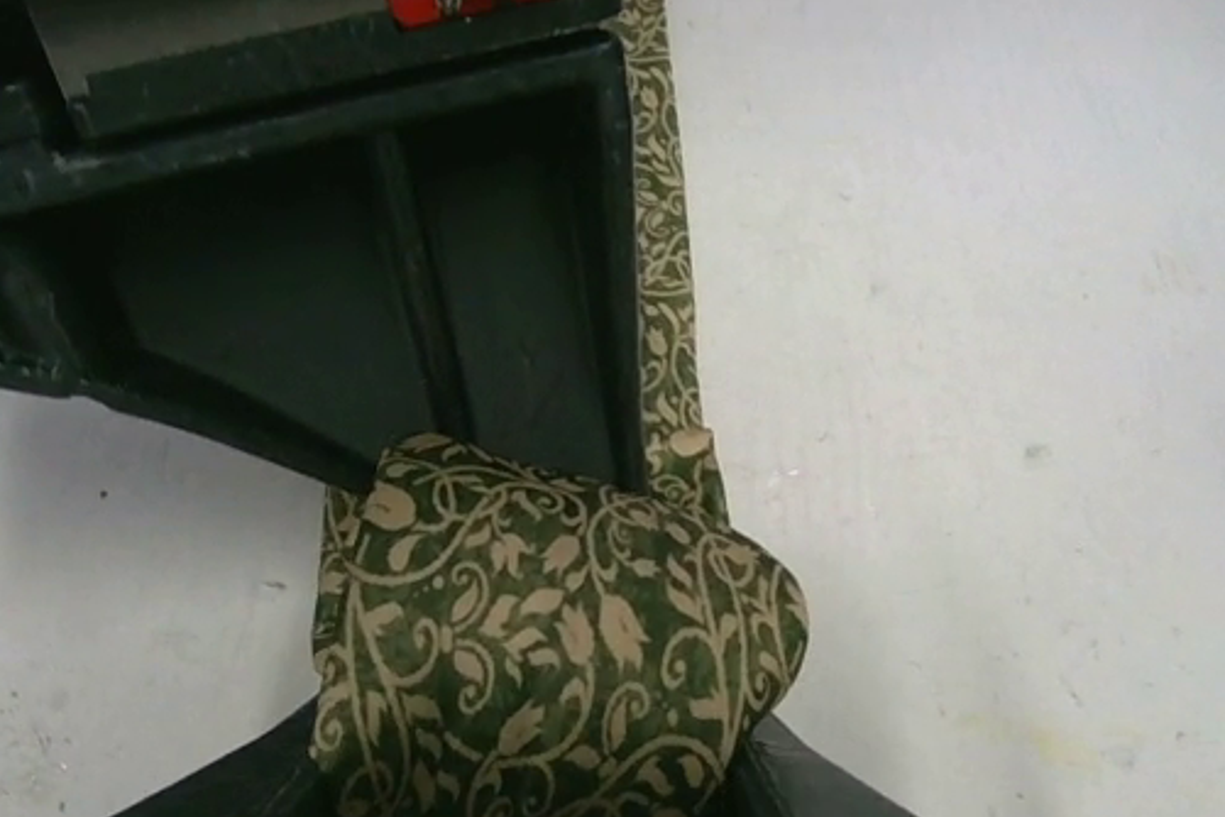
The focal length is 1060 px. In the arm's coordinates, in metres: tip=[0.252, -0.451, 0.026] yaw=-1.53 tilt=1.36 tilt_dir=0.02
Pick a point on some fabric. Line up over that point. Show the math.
Fabric: at (556, 629)
Spot straight below the gripper: (547, 678)
Gap right in the image ≈ 0.001 m
Gap up in the image ≈ -0.010 m (measured in the arm's xy plane; from this camera angle, the point appears above the landing spot)
Image right, in the arm's axes = (cos(yaw), sin(yaw)) = (cos(-1.53), sin(-1.53)) = (0.041, -0.999)
Image up, in the arm's axes = (-sin(yaw), cos(yaw)) = (0.999, 0.041)
Move = gap right × image right + gap up × image up = 0.001 × (0.041, -0.999) + (-0.010) × (0.999, 0.041) = (-0.010, -0.001) m
Target = tip + move = (0.252, -0.451) + (-0.010, -0.001) = (0.242, -0.452) m
Distance to move = √((-0.010)² + (-0.001)²) = 0.010 m
Lined up already (within 0.02 m)? 0.010 < 0.02, so yes
